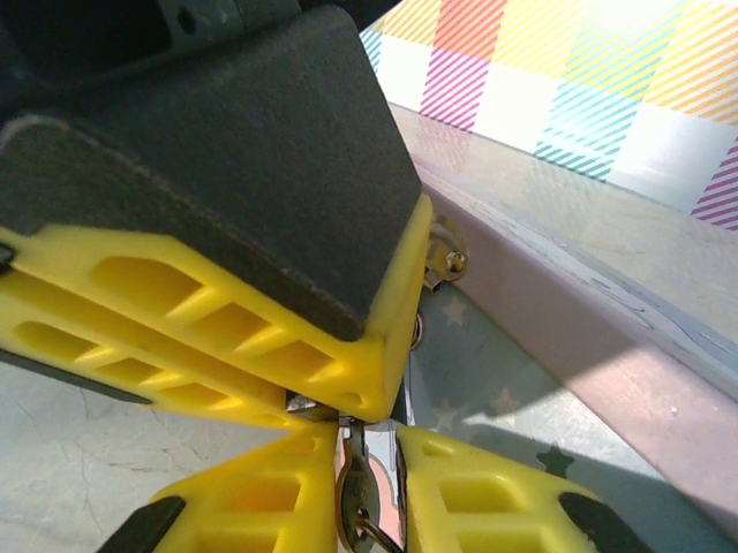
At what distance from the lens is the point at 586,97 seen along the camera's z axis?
1.571 feet

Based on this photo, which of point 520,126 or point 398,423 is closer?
point 398,423

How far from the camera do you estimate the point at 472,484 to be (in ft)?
0.231

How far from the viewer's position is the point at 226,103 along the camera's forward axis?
4.6 centimetres

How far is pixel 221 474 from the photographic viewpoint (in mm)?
70

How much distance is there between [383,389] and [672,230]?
1.392 ft

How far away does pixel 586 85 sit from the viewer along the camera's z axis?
475 millimetres

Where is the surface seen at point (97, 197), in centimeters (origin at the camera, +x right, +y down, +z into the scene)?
(-2.3, -0.7, 3.9)

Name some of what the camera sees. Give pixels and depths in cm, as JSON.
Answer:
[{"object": "key", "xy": [371, 507], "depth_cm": 8.4}]

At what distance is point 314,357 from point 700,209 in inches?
20.19

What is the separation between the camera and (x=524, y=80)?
1.696ft

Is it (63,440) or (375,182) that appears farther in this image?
(63,440)

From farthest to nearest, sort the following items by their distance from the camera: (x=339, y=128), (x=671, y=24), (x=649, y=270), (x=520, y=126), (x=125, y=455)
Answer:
(x=520, y=126) > (x=671, y=24) > (x=649, y=270) > (x=125, y=455) > (x=339, y=128)

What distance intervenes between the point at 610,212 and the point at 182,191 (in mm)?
446

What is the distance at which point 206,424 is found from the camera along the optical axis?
18.9 centimetres

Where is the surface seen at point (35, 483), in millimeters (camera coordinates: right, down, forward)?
(-119, 74, 162)

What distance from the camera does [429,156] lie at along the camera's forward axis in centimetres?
47.4

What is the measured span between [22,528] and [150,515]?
0.134 meters
